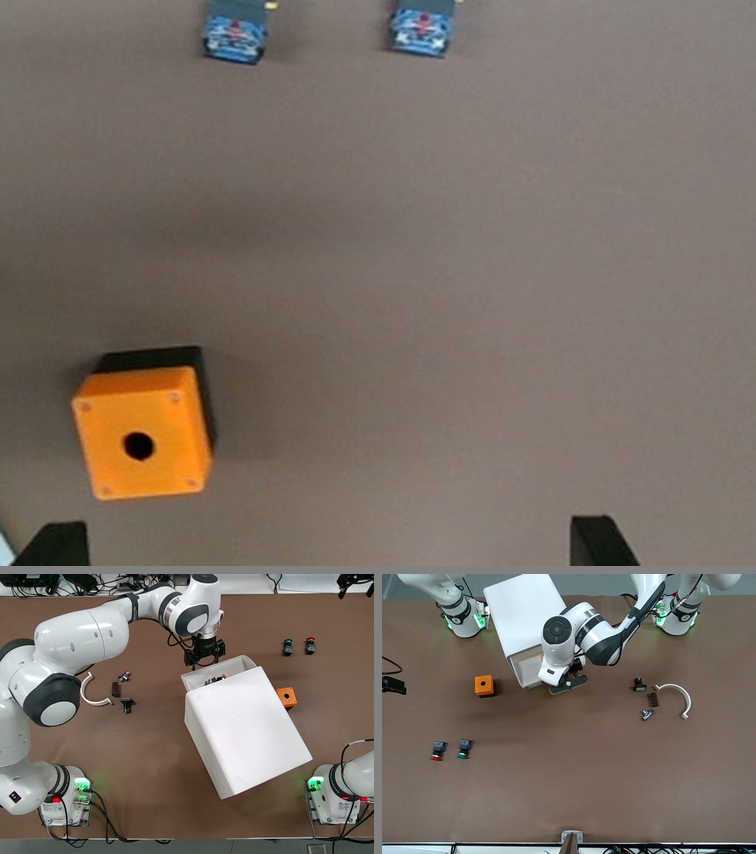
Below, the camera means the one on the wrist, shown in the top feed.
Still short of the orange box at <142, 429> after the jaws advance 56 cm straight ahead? No.
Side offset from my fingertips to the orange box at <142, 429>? Left: 14.2 cm.
